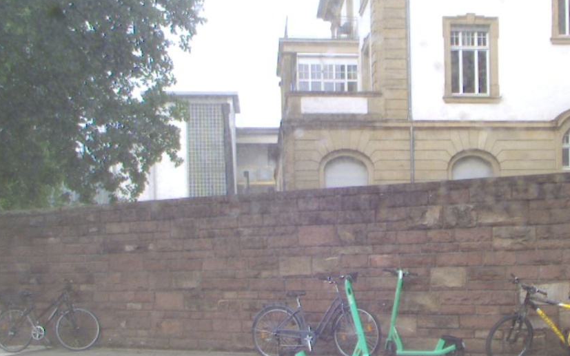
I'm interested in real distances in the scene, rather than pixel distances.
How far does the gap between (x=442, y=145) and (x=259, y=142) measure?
3119 centimetres

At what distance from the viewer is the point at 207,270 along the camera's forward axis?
1023cm

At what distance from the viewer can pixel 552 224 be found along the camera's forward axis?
8042 millimetres

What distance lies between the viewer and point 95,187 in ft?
69.4

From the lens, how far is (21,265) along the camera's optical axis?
12003 mm

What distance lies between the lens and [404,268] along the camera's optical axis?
8808 mm

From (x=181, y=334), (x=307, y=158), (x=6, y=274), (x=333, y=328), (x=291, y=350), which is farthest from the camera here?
(x=307, y=158)

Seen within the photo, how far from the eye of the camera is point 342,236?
9.26m

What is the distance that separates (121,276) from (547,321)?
21.7 ft

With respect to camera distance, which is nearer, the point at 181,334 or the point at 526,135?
the point at 181,334

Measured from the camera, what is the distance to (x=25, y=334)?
1181 centimetres

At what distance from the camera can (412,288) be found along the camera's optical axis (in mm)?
8751

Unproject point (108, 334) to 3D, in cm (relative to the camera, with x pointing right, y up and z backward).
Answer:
(-286, -246, -1099)

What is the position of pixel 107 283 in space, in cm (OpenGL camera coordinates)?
(-287, -166, -1109)

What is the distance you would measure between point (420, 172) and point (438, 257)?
15883 millimetres

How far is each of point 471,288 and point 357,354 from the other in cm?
195

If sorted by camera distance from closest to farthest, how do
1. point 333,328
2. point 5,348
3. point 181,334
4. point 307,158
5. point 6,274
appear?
point 333,328 < point 181,334 < point 5,348 < point 6,274 < point 307,158

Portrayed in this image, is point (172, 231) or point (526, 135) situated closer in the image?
point (172, 231)

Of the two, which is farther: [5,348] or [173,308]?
[5,348]

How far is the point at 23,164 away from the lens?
70.4 feet

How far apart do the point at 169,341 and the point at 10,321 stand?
3086 mm

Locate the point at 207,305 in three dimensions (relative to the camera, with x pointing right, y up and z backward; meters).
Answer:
(-1.17, -1.85, -10.14)

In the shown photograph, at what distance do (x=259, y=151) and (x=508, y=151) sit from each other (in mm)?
33411
